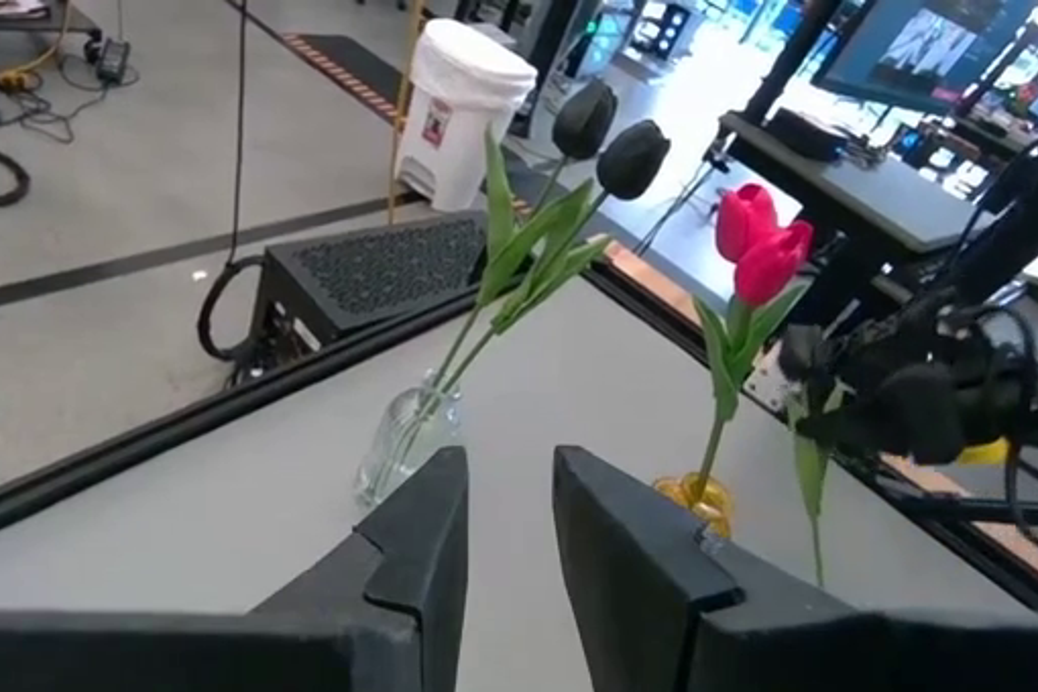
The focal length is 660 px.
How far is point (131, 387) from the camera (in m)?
1.58
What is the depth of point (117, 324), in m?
1.71
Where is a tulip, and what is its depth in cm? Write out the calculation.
Pixel: (629, 163)
Edge pixels: (614, 140), (653, 179)
Apparent size = √((653 - 614)² + (179 - 140)²) = 55 px
Real size ≈ 3.1 cm
Depth = focal length · real size / apparent size = 660 · 3.1 / 55 = 37.2 cm
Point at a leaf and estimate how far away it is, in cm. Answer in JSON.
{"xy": [715, 332], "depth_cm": 40.5}
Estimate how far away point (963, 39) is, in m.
1.30
